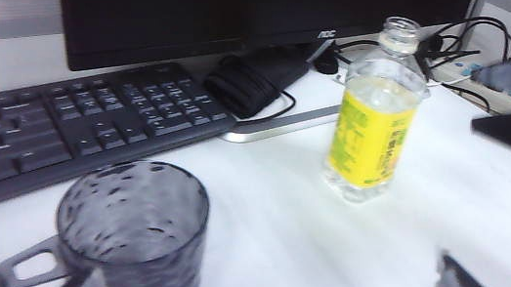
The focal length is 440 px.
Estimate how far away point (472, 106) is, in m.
0.62
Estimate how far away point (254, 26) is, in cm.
45.1
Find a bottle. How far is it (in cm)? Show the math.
Pixel: (386, 82)
Opposite edges: (344, 95), (410, 123)
Size in the image = √((410 - 344)² + (123 - 95)²) = 72 px
Actual size ≈ 5.9 cm
Distance from the camera = focal length × actual size / size in the image = 440 × 5.9 / 72 = 36.1 cm
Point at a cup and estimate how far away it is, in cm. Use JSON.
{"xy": [132, 219], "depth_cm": 27.8}
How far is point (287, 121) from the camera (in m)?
0.49
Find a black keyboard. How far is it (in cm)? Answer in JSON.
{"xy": [59, 131], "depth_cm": 38.4}
